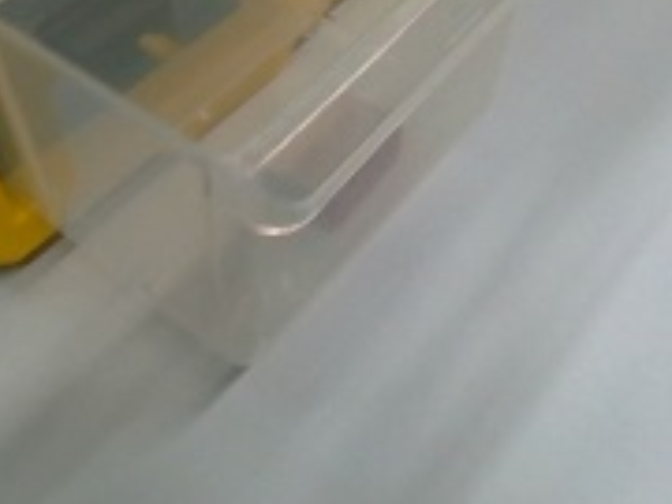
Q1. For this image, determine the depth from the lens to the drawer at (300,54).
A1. 10.7 inches

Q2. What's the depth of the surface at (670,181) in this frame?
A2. 10.3 inches

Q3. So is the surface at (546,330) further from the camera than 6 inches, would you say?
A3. yes

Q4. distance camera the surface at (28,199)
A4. 8.3 inches

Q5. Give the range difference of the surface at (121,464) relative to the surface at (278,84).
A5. -2.5 inches

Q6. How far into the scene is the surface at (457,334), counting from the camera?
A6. 9.0 inches

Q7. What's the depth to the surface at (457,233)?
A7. 9.8 inches

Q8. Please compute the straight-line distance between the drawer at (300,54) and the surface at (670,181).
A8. 4.9 inches

